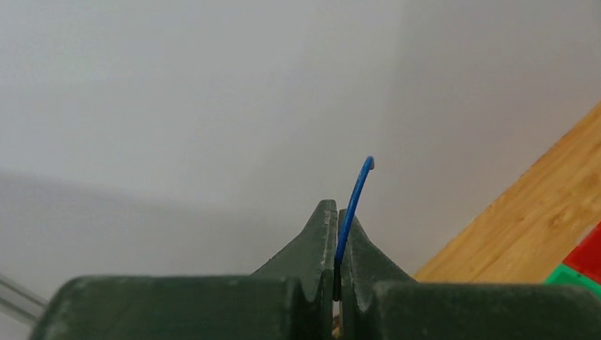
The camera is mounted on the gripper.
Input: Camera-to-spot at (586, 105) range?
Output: 0.86 meters
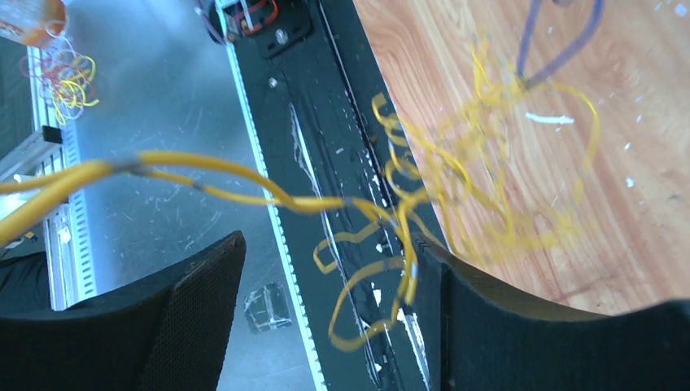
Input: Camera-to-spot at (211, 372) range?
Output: 0.11 meters
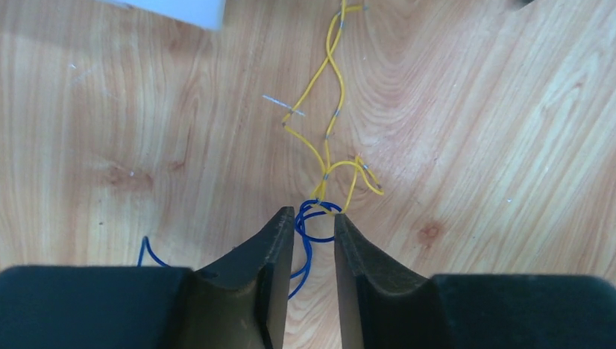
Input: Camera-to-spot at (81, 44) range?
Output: 0.16 meters
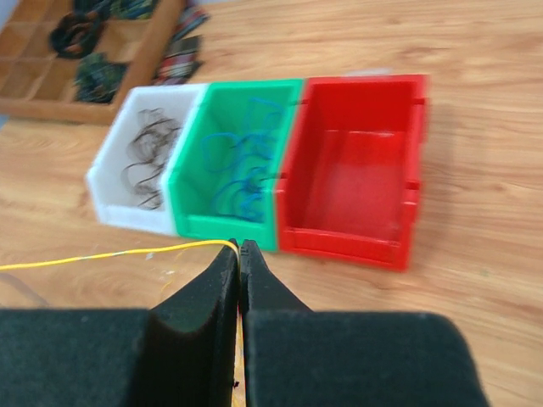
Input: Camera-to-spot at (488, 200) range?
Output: 0.35 meters
